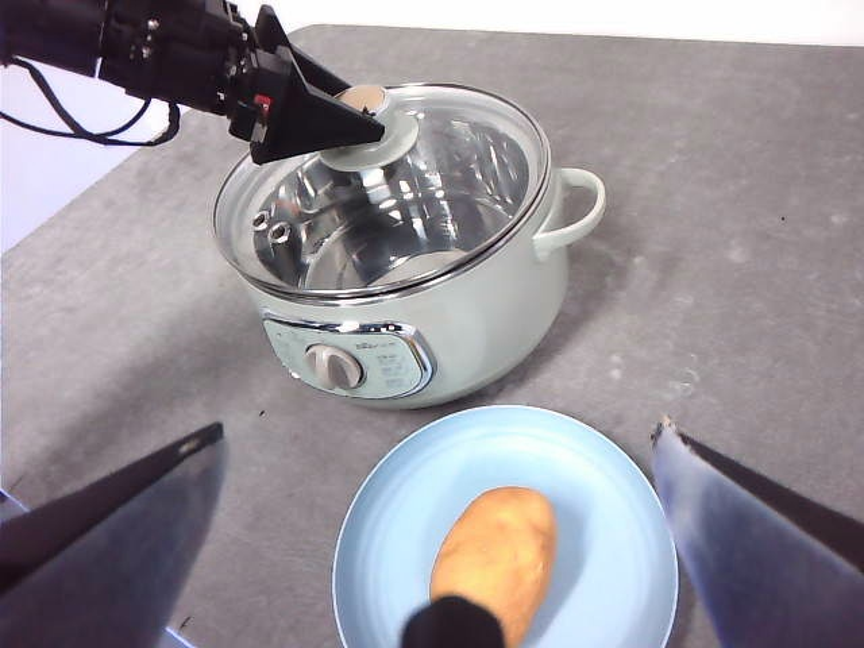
Q: Moving straight at a fixed speed, which of the potato or the lid would take the camera fewer seconds to touch?
A: the potato
Q: Would a student be correct in claiming the camera is closer to the lid than to the potato?
A: no
